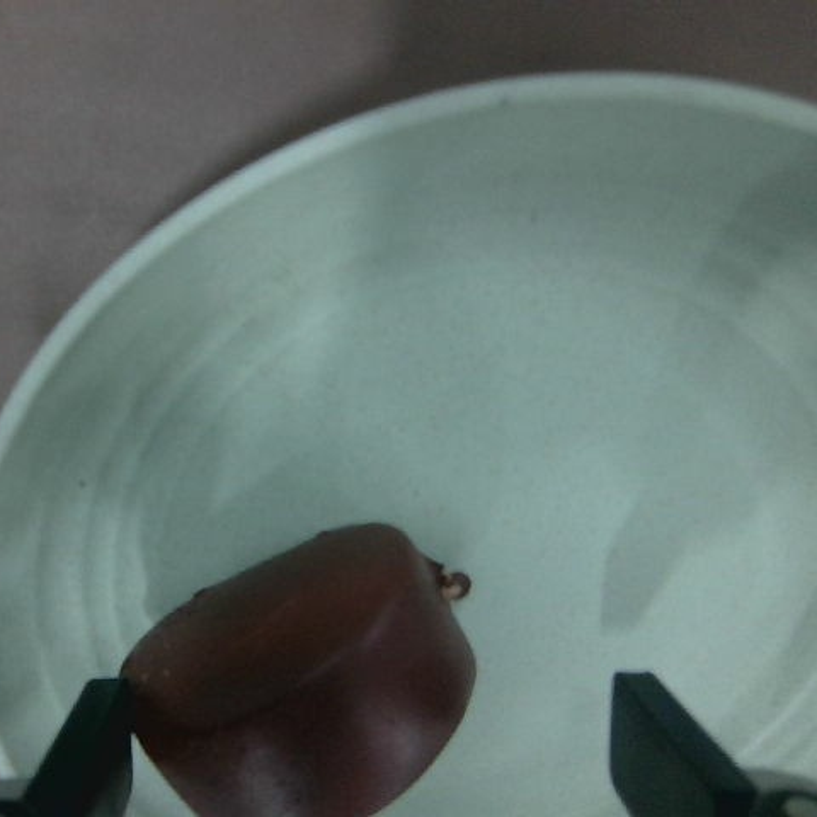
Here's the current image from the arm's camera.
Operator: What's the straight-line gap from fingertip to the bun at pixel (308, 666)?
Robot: Approximately 3.9cm
